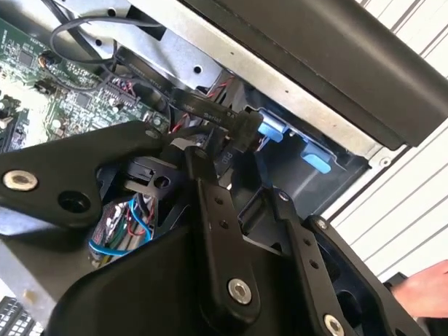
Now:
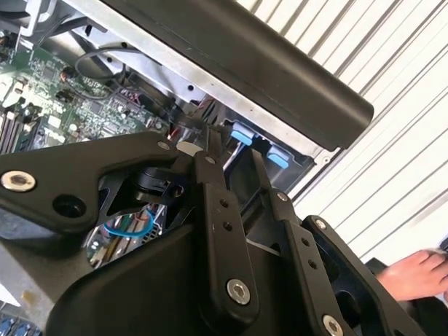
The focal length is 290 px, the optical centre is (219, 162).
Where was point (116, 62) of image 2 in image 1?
[106, 45]
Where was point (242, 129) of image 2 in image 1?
[270, 120]
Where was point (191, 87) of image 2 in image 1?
[198, 69]
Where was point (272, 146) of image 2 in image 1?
[307, 143]
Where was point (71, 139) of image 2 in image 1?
[54, 138]
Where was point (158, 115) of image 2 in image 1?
[156, 109]
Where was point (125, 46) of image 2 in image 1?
[113, 14]
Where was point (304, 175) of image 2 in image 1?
[351, 182]
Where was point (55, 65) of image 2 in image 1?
[33, 48]
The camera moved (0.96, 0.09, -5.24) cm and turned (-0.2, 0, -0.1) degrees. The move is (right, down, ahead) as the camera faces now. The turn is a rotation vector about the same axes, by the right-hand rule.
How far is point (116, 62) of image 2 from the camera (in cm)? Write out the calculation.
Match in image 1: (106, 45)
Lens distortion: small
Without the rotation = (106, 45) rotated by (0.2, 0, 0.1) degrees = (106, 44)
Parallax in y = 44 − 62 = -18 px
Pixels from centre = 44 − 162 = -118 px
Depth = (focal length × move down − pixels from centre × move ahead) / parallax = (290 × 0.09 − (-118) × (-5.24)) / (-18) = (26.1 − 618.32) / (-18) = -592.22 / (-18) = 32.9 cm
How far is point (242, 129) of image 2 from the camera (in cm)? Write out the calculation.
Match in image 1: (270, 120)
Lens distortion: small
Without the rotation = (270, 120) rotated by (0.2, 0, 0.1) degrees = (270, 119)
Parallax in x = 270 − 242 = 28 px
Pixels from centre = 270 − 219 = 51 px
Depth = (focal length × move right − pixels from centre × move ahead) / parallax = (290 × 0.96 − 51 × (-5.24)) / 28 = (278.4 − (-267.24)) / 28 = 545.64 / 28 = 19.5 cm
